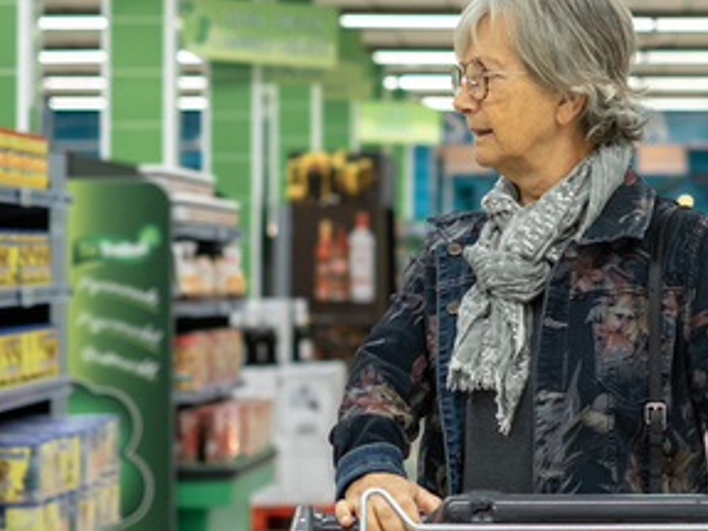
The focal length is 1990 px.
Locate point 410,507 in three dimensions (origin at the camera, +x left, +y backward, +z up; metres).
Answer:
(-0.06, -2.22, -0.27)

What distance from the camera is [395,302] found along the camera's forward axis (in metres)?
2.63

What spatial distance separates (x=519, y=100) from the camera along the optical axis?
250 cm

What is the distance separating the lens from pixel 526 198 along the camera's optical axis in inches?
104

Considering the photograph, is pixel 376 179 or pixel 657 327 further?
pixel 376 179

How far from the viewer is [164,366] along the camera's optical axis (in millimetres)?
8298

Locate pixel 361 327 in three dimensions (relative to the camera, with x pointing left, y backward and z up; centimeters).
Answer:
(-5, -1378, -42)

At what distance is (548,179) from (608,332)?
0.76 feet

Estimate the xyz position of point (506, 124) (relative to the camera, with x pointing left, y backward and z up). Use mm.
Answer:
(-192, -2510, 177)

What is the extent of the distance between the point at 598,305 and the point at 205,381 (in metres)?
6.50

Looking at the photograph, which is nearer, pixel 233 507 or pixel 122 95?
pixel 233 507

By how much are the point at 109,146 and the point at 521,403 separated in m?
10.8

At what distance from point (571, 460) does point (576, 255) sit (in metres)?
0.26

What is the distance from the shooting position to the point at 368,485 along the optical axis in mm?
2304

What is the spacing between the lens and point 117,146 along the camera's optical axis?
13.1m

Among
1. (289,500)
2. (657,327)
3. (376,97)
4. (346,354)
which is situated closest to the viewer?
(657,327)

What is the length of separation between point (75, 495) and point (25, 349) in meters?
0.50

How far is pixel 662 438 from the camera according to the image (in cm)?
246

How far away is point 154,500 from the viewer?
8.37 m

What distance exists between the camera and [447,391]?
2.53m

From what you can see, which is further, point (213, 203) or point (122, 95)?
point (122, 95)

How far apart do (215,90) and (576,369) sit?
14675 millimetres

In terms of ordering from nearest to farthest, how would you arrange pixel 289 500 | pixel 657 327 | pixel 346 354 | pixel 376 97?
pixel 657 327, pixel 289 500, pixel 346 354, pixel 376 97
